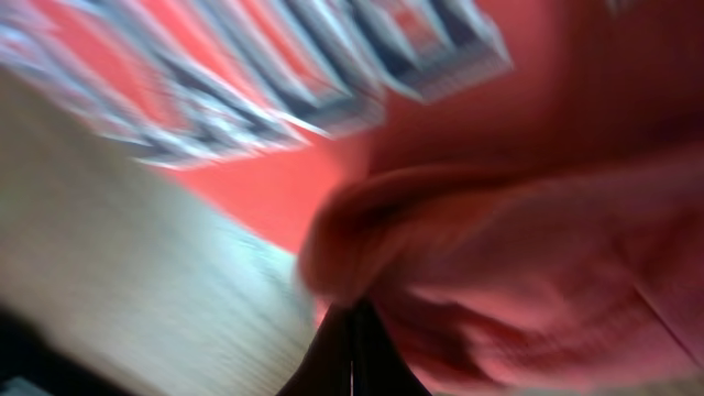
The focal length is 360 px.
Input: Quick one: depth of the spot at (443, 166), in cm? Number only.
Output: 11.7
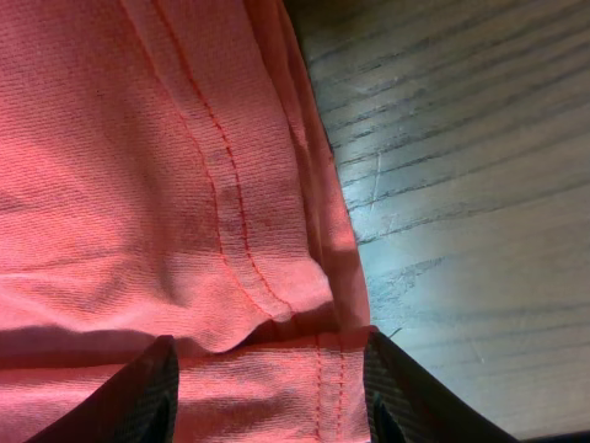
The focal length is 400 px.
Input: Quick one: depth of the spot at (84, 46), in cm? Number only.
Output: 6.8
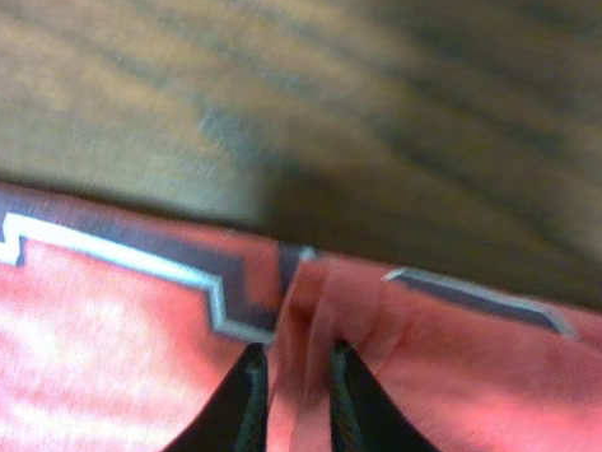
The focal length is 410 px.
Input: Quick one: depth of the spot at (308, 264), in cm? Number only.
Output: 10.1
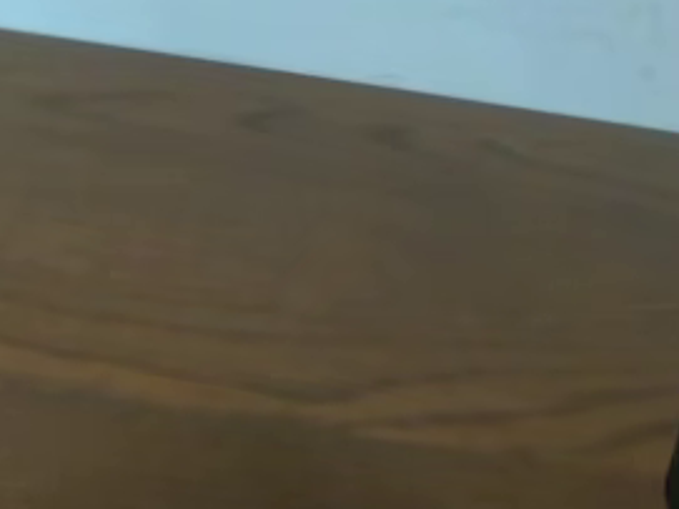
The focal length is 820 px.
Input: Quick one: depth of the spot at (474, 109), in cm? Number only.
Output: 62.3
